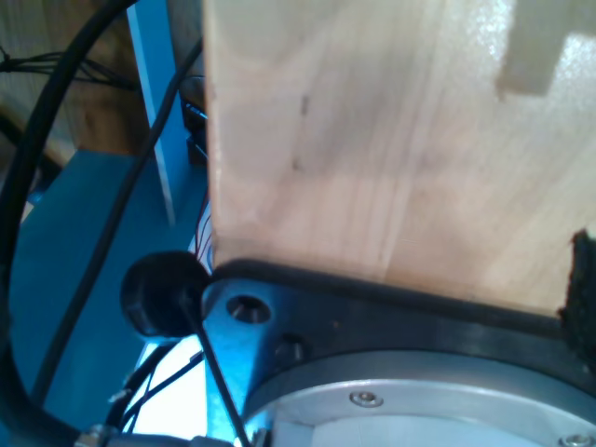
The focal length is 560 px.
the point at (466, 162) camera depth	4.2 inches
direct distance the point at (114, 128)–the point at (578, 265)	43.6 inches
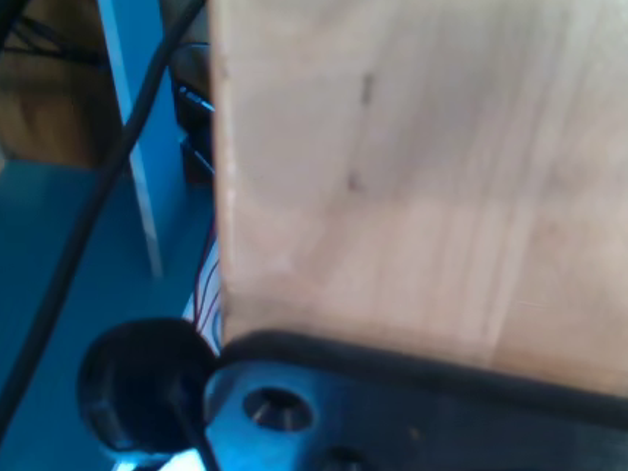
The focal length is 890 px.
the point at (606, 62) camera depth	3.8 inches
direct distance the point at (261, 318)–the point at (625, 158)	2.3 inches
